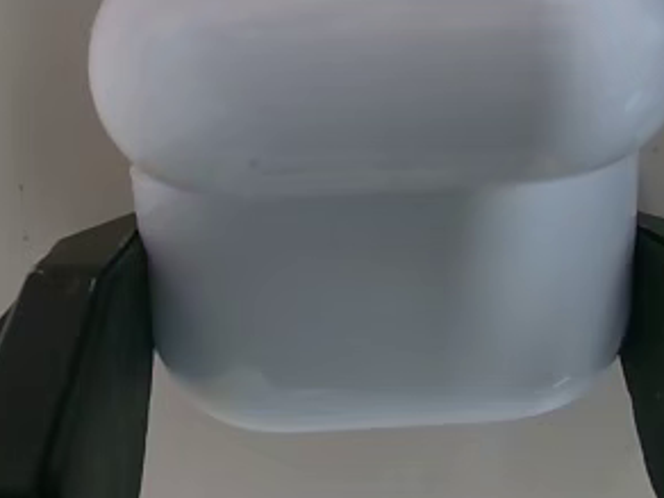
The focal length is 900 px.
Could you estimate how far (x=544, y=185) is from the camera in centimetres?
8.1

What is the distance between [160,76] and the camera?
73 millimetres

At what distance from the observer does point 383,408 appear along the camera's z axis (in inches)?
3.62

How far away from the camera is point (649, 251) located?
89 mm

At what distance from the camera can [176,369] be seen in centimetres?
9.3

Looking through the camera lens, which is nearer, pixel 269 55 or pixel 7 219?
pixel 269 55

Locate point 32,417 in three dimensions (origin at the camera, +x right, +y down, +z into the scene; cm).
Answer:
(-2.2, 1.2, 6.4)

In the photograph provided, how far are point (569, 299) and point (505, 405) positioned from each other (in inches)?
0.52

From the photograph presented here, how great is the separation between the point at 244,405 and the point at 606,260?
0.038 metres

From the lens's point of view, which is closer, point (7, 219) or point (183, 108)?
point (183, 108)

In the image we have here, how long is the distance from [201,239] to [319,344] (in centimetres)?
1.6

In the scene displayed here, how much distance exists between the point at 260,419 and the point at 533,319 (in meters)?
0.029

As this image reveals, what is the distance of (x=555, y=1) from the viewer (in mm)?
71

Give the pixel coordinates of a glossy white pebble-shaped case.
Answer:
(387,205)

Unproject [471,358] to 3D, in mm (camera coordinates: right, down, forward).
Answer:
(14, 11, 89)

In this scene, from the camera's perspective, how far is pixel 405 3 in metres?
0.072

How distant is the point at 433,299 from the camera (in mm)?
86
